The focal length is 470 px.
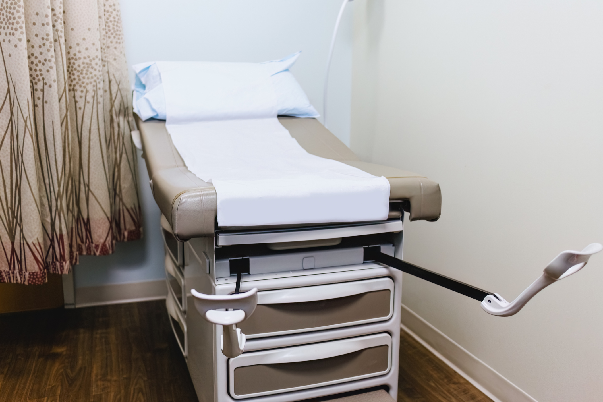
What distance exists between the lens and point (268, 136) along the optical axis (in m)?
1.50

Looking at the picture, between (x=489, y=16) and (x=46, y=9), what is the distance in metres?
1.37

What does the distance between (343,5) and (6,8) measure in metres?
1.18

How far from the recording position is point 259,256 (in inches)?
39.9

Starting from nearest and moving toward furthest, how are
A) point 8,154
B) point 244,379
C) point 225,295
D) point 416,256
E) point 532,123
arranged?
1. point 225,295
2. point 244,379
3. point 532,123
4. point 8,154
5. point 416,256

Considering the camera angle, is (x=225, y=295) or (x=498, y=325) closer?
(x=225, y=295)

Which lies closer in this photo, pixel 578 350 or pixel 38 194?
pixel 578 350

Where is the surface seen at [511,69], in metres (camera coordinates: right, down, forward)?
(0.58, -0.36, 1.28)

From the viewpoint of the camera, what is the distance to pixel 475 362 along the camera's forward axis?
1453 millimetres

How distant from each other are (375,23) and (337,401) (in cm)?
154

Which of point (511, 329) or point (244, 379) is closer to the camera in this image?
point (244, 379)

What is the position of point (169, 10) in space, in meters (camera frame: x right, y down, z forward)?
(-0.54, -0.78, 1.92)

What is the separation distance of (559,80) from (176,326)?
1.36 metres

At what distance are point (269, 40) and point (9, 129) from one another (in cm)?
109

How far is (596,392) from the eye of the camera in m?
1.08

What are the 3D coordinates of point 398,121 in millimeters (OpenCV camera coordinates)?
(383, -315, 1840)

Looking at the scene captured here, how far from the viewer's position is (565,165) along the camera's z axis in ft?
3.72

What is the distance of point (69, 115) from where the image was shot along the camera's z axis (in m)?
1.69

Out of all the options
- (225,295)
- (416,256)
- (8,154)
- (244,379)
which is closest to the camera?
(225,295)

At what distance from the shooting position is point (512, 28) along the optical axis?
127cm

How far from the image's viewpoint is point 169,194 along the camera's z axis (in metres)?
0.91

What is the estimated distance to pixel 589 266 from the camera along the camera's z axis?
1087mm

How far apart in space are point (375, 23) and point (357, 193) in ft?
4.14
